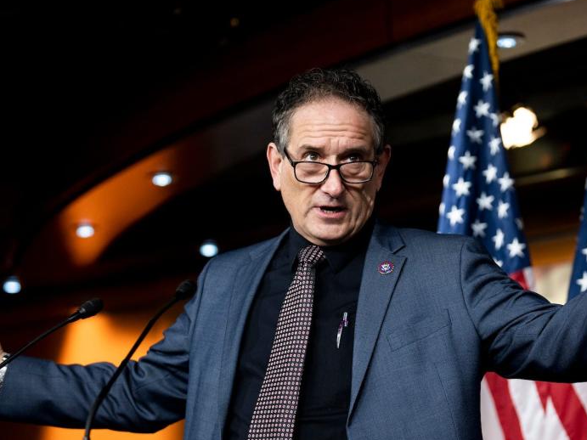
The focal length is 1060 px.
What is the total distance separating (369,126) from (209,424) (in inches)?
27.6

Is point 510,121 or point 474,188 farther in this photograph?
point 510,121

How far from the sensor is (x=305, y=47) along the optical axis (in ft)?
15.2

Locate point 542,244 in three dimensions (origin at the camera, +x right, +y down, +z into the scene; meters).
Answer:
(1.38, 0.13, 5.83)

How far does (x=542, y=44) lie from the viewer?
4.27 m

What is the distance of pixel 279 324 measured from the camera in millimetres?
2151

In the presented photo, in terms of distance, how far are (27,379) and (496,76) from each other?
2.21 metres

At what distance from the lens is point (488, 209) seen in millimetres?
3713

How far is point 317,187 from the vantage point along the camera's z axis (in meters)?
2.22

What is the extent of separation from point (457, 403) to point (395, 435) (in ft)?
0.43

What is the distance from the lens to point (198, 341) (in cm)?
222

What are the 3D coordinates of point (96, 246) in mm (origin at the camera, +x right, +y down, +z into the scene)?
(-1351, 184, 7315)

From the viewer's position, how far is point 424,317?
2024 mm

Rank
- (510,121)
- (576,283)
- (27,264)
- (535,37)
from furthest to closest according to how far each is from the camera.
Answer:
(27,264)
(510,121)
(535,37)
(576,283)

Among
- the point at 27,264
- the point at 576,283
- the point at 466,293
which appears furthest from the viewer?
the point at 27,264

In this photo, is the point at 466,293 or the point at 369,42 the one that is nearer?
the point at 466,293

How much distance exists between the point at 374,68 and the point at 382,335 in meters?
2.63

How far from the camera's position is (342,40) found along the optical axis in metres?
4.49

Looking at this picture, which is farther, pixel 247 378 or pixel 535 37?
pixel 535 37

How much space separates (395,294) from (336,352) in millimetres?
162

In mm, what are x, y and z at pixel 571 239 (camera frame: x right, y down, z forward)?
(1509, 104, 5718)

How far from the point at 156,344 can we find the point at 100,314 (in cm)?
564

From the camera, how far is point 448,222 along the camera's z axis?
3.69 metres
